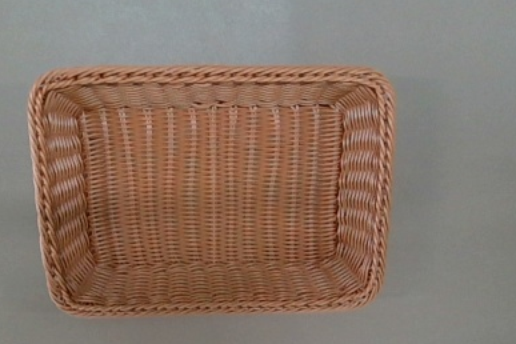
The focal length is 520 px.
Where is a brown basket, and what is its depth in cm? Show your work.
Pixel: (203, 188)
Endpoints: (36, 191), (388, 191)
Size in the image = 388 - 36 = 352 px
True size ≈ 34.0 cm
Depth = focal length * true size / size in the image = 520 * 34.0 / 352 = 50.2 cm
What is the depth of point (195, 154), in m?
0.542
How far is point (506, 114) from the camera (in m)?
0.555
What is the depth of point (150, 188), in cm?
54.9
